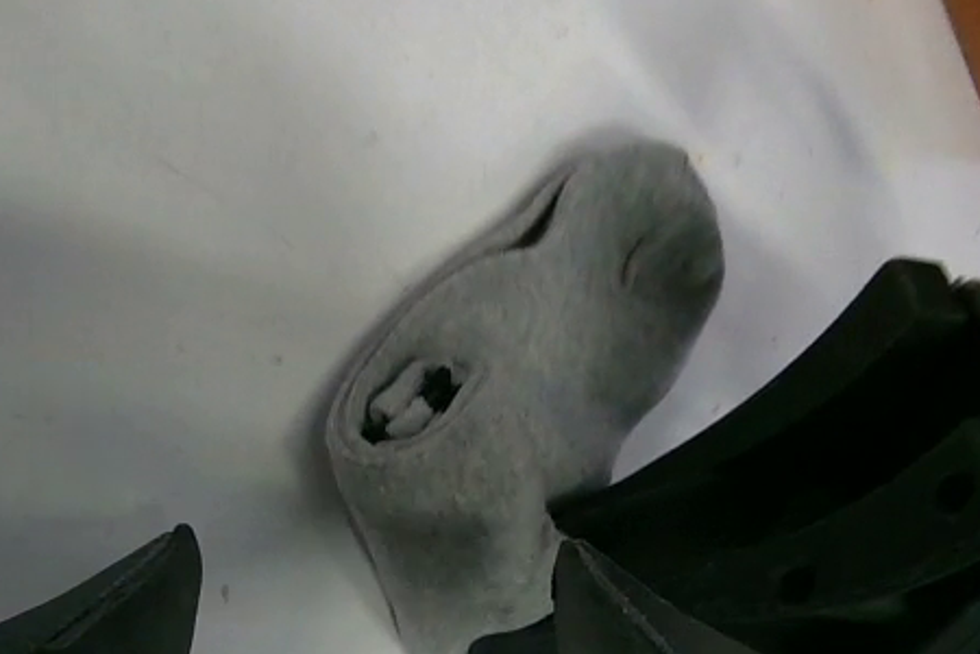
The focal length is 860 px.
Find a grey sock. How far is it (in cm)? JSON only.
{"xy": [491, 404], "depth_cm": 19.0}
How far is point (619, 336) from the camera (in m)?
0.242
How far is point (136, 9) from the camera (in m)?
0.134
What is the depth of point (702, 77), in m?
0.240
